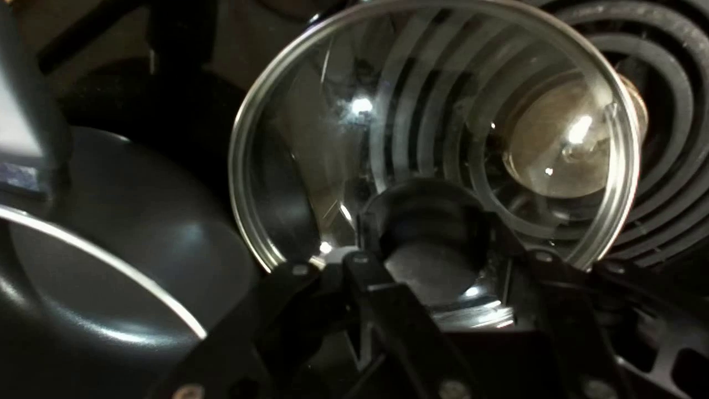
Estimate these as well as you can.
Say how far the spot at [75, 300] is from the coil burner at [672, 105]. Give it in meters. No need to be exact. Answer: Straight line: 0.37 meters.
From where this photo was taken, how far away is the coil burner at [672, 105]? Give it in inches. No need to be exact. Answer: The depth is 7 inches.
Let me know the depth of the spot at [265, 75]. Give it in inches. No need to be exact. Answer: Close to 7 inches.
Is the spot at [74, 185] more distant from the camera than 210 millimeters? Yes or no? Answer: No.
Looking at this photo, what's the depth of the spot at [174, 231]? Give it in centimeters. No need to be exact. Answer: Somewhere near 18 centimeters.
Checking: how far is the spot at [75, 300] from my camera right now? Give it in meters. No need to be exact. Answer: I'd estimate 0.29 meters.
